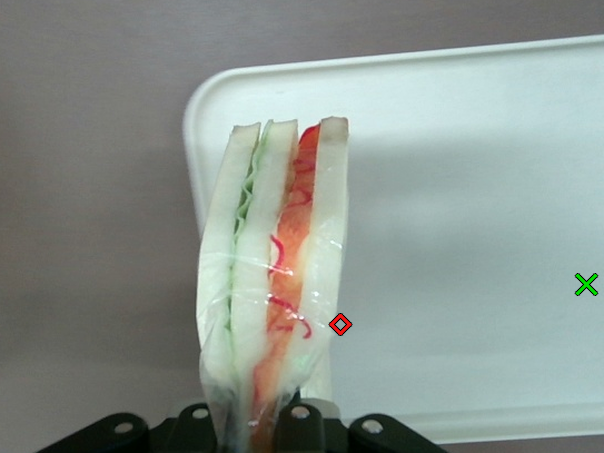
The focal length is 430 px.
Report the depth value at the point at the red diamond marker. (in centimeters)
29.3
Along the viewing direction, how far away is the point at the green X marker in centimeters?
28.5
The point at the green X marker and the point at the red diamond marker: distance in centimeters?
16.5
